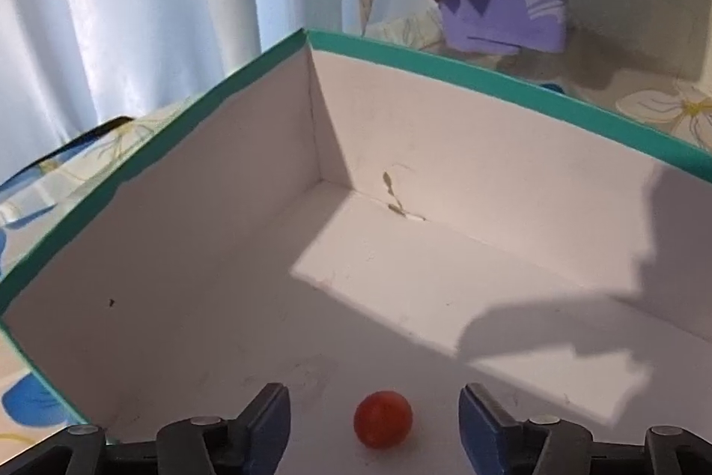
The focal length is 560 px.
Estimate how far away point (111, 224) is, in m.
0.21
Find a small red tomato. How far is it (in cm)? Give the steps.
Pixel: (384, 413)
Endpoints: (353, 419), (412, 419)
Size in pixels = 412 - 353 = 59 px
True size ≈ 2.5 cm
Depth = focal length * true size / size in pixels = 560 * 2.5 / 59 = 23.7 cm
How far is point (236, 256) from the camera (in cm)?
30.3
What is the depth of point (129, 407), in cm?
25.2
